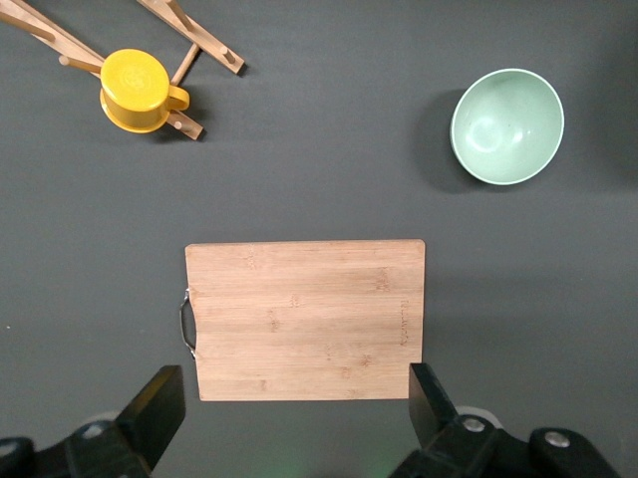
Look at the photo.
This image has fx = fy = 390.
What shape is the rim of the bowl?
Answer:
The bowl's rim is round.
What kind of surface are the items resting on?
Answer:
A plain dark grey surface
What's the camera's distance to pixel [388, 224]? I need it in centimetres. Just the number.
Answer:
53.6
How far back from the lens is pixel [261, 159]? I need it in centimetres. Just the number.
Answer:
52.1
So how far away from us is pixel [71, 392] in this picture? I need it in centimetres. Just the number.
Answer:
58.7
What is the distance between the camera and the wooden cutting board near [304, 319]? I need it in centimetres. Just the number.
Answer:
55.2
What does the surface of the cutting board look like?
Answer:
It has a light wood grain with a few slightly darker marks.
